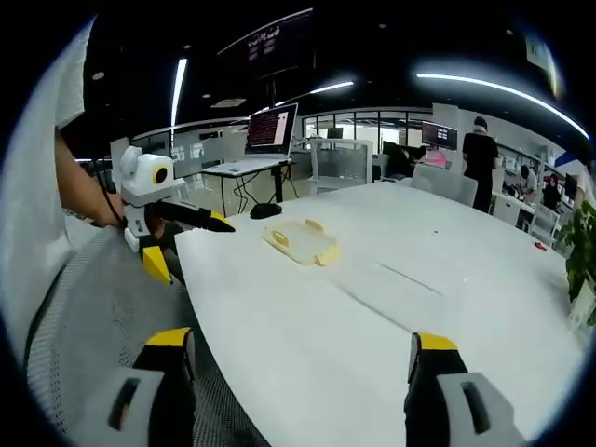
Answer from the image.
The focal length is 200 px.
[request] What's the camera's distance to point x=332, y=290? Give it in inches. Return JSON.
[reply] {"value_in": 11.6}
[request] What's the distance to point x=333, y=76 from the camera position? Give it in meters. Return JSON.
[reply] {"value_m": 3.534}
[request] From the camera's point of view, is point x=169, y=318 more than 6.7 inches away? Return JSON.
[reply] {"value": true}
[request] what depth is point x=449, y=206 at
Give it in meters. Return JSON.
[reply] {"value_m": 0.704}
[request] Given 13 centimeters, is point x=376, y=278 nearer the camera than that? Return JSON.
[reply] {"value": false}
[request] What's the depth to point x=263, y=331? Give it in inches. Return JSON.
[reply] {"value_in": 8.9}
